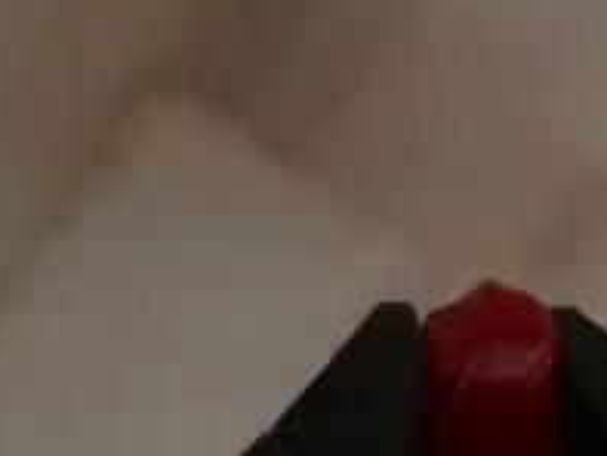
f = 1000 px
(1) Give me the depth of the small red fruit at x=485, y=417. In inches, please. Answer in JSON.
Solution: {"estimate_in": 4}
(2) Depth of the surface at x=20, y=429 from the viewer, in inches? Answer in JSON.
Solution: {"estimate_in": 5}
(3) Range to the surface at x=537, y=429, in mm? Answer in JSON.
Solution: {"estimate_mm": 94}
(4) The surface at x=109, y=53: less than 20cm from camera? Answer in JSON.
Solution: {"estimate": true}
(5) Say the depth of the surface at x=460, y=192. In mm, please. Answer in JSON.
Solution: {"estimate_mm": 137}
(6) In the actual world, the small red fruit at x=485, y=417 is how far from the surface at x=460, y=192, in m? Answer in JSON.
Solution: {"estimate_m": 0.05}
